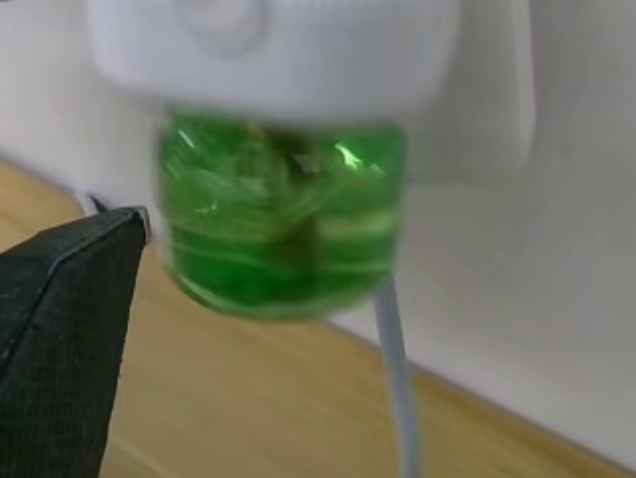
The real-world distance between the spot at pixel (290,449) and the spot at pixel (56,347) is approximately 27.8 cm.
In this photo, of the spot at pixel (290,449) and the spot at pixel (52,447), the more distant one is the spot at pixel (290,449).
Between the spot at pixel (485,447) and the spot at pixel (56,347), the one more in the foreground is the spot at pixel (56,347).
The spot at pixel (603,453) sits 32.3 cm from the camera.
The camera depth at the spot at pixel (250,371) is 37.1 cm.
The z-distance from the camera to the spot at pixel (617,459) is 31.9 cm.
